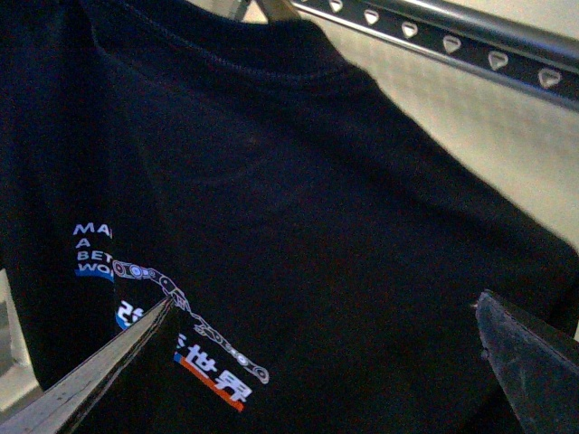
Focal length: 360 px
Input: What depth does the camera see point (277, 136) at? Answer in m.
Output: Around 0.156m
Input: distance camera point (244, 389)
Answer in m.
Output: Around 0.283m
Input: Point (99, 280) — depth? Answer in m.
Output: Around 0.340m
Input: Let me know how far beyond point (115, 408) the rail at pixel (451, 41) sits along the viewing direction. Answer in m.
Output: Around 0.312m
